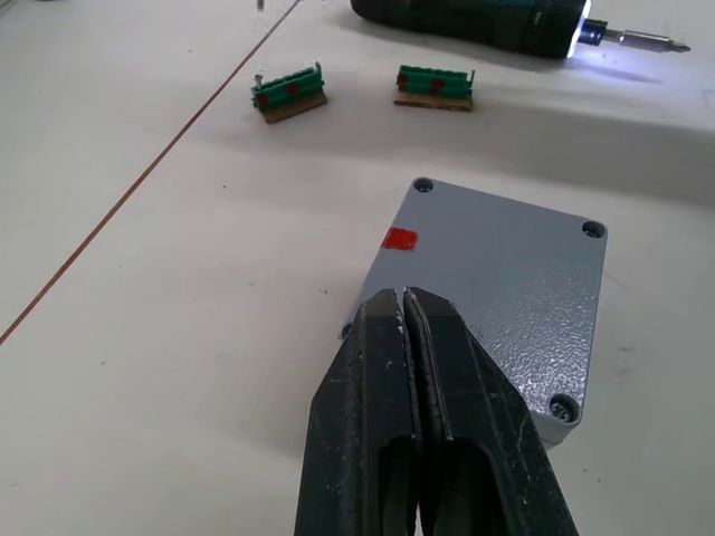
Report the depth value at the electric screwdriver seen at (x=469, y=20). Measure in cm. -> 30.3
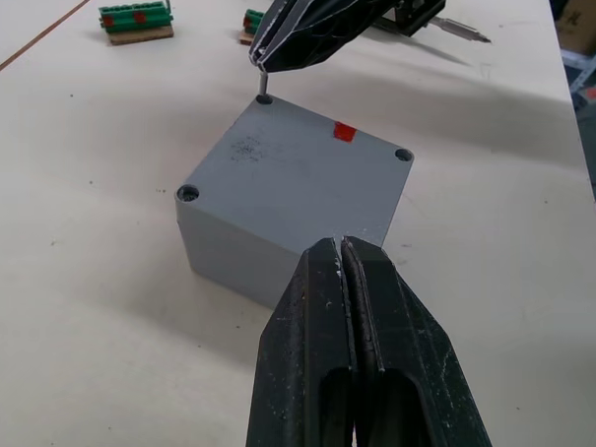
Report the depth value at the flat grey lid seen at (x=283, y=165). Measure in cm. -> 15.0
